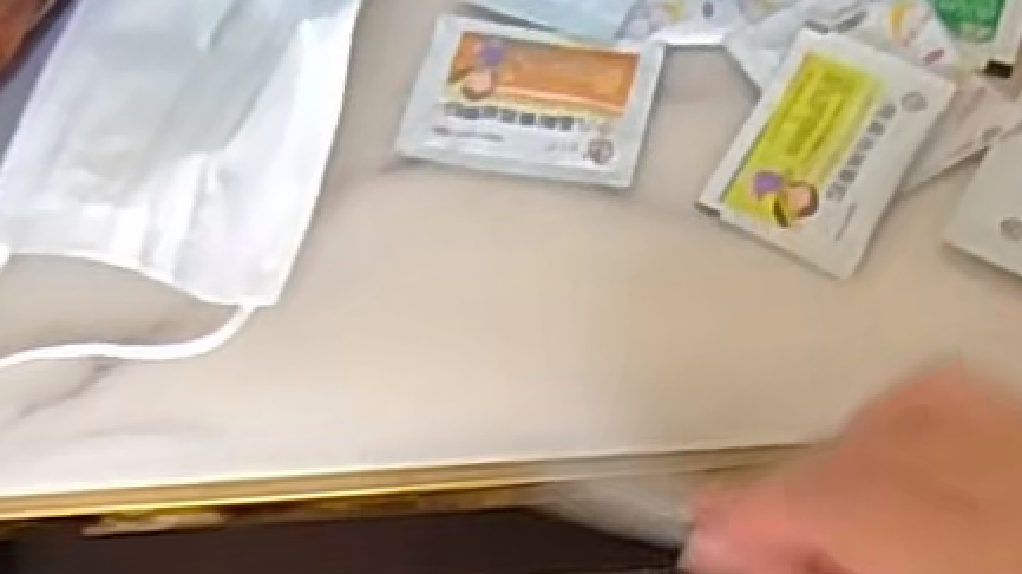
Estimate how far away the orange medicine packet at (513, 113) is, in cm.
42.5
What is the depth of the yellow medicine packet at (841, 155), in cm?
41.2
